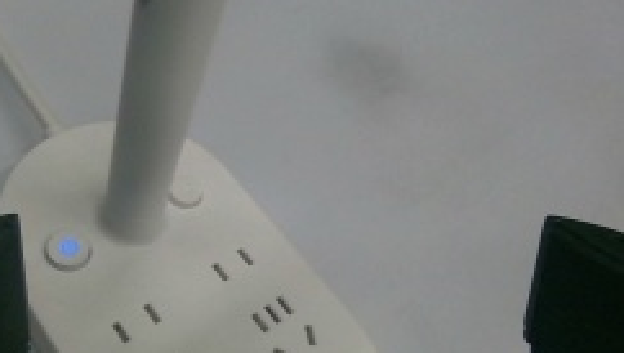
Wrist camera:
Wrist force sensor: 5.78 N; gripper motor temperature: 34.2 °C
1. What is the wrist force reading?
The wrist force sensor reads 5.78 N.
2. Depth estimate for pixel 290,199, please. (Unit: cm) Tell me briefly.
The depth is 28.4 cm.
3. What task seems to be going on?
The gripper seems to be near the white powered device, perhaps to press a button or use an outlet, but the exact task isn't clear.
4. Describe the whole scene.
A white device with outlet slots, two round buttons and a thick upright post rests on a plain, light grey surface at the left. One button glows blue, and a pale cord runs off to the upper left. Dark gripper fingers show at the lower left and right edges, and there is a faint dark smudge on the surface.
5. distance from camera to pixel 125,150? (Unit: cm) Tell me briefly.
It's roughly 16.7 cm from the lens.
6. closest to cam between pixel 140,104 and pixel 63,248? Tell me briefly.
Pixel 140,104 is the nearer one.
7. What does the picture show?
A white power strip base with outlets, a lit button and an upright post sits on a pale surface, seen between two dark gripper fingers.
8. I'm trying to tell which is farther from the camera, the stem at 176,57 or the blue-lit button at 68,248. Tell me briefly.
Looks like the blue-lit button.
